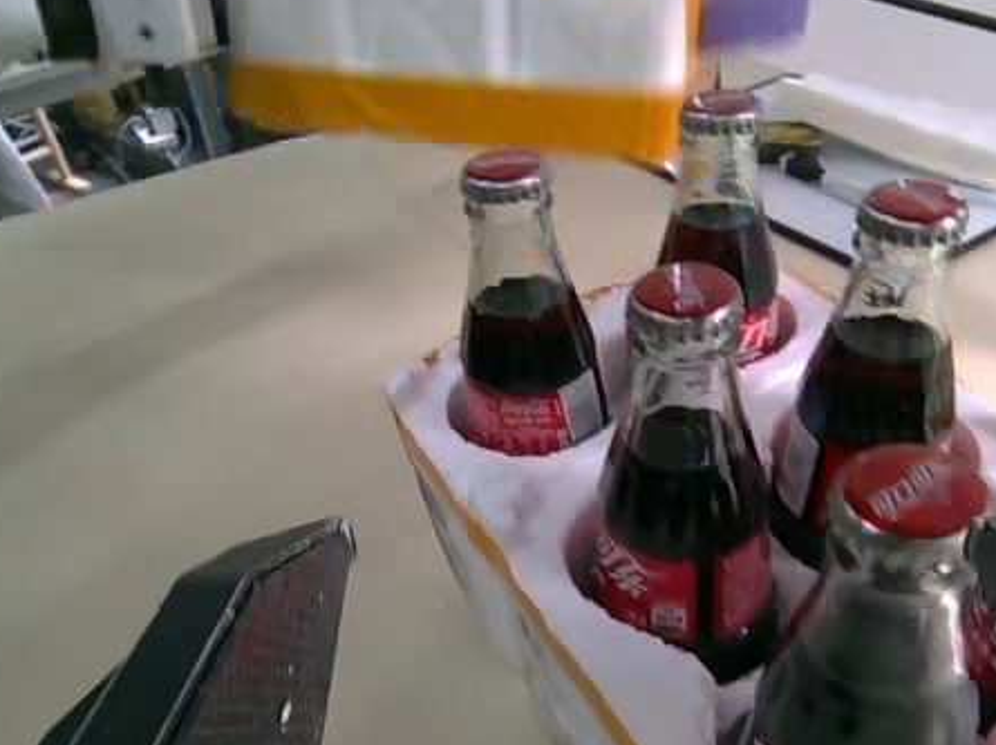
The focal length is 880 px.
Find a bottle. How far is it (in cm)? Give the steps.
Pixel: (681, 551)
Edge pixels: (600, 481), (761, 468)
Span in pixels = √((761 - 600)² + (481 - 468)²) = 162 px
Actual span ≈ 4.3 cm
Distance from the camera = focal length × actual span / span in pixels = 880 × 4.3 / 162 = 23.4 cm
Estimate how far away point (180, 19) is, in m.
0.304
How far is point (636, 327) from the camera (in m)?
0.209
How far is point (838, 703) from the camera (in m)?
0.177
